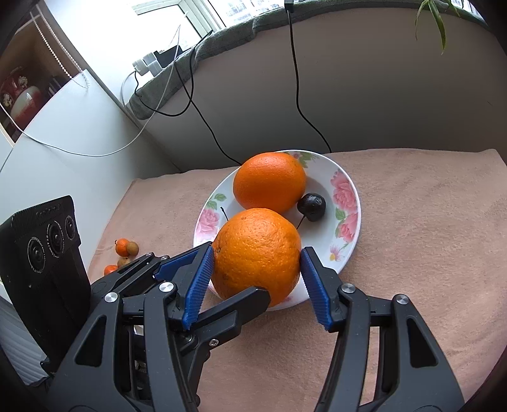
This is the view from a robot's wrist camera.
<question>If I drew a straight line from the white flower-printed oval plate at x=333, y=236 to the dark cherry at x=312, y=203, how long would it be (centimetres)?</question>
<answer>about 3.7 centimetres</answer>
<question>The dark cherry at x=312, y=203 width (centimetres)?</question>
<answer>about 2.7 centimetres</answer>
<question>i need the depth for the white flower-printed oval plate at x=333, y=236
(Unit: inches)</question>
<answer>about 6.2 inches</answer>
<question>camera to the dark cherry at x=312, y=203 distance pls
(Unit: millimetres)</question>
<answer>about 177 millimetres</answer>
